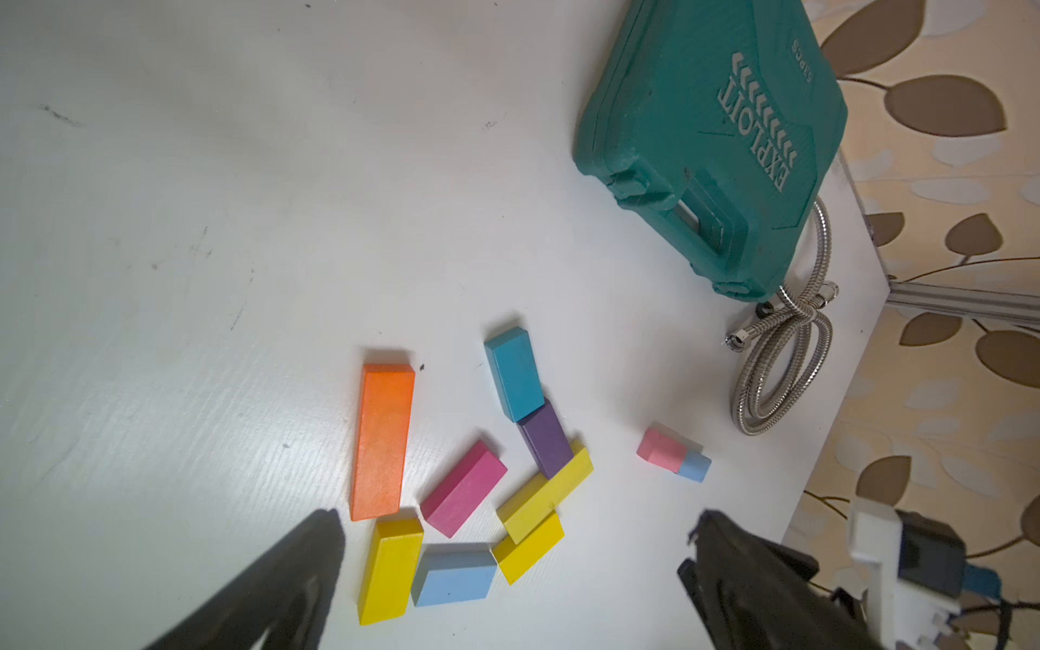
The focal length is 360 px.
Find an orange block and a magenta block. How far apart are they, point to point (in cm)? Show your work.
Orange block: at (382, 443), depth ~ 21.8 cm
Magenta block: at (463, 489), depth ~ 25.7 cm
Offset across the image ~ 6.0 cm
Depth offset = 25.7 - 21.8 = 3.9 cm
Total distance = sqrt(offset across the image**2 + depth offset**2) = sqrt(6.0**2 + 3.9**2) = 7.2 cm
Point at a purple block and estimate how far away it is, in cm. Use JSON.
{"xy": [544, 437], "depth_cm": 28.8}
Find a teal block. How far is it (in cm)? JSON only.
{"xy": [512, 374], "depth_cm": 25.7}
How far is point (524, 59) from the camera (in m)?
0.226
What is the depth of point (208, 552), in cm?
19.6
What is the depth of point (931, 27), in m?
0.335
